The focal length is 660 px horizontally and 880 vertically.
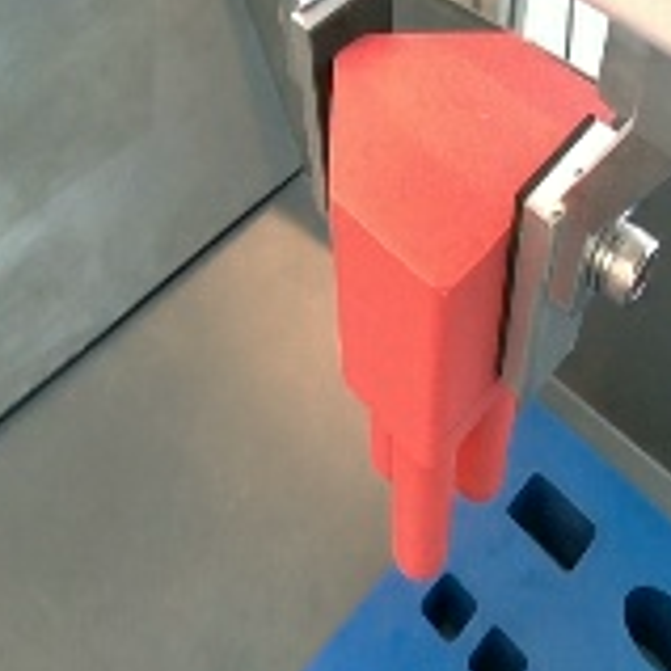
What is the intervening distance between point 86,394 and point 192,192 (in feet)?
0.485

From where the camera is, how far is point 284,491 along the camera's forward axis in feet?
1.415

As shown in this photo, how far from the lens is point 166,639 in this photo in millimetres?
389

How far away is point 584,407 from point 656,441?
0.051 metres

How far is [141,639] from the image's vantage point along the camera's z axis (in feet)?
1.283

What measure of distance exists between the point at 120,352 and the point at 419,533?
394 millimetres

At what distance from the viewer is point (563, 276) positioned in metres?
0.107

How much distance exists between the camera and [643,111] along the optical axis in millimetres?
92

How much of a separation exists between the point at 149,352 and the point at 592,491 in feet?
1.069

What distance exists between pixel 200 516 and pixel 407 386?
33.2 cm

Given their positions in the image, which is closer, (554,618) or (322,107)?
(322,107)

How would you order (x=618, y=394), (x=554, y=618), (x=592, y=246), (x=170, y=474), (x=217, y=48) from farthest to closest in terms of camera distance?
(x=217, y=48) → (x=170, y=474) → (x=618, y=394) → (x=554, y=618) → (x=592, y=246)

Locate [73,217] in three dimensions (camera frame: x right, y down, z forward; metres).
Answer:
(-0.192, -0.064, 0.513)

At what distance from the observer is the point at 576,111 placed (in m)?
0.120

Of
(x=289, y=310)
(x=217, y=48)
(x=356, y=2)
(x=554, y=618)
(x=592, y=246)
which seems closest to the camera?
(x=592, y=246)

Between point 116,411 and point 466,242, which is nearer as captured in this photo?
point 466,242

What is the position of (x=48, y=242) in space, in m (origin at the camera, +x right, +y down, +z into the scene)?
(-0.207, -0.049, 0.504)

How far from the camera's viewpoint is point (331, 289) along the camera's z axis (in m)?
0.522

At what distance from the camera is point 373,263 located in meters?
0.113

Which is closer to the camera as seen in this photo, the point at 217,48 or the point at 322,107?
the point at 322,107

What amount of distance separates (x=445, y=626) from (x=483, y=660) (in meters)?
0.032

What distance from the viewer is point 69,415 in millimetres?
484

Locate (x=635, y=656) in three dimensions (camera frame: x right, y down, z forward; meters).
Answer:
(0.147, 0.118, 0.301)
